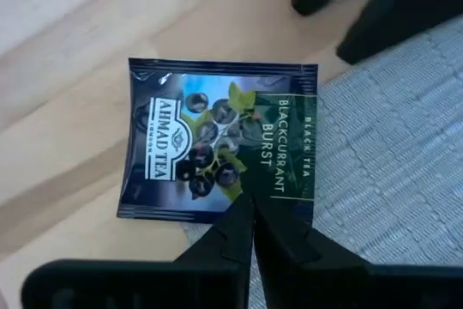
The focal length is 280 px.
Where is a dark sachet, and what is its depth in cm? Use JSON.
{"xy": [224, 121], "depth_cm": 11.0}
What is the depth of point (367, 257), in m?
0.112
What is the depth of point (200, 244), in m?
0.064
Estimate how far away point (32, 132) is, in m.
0.120
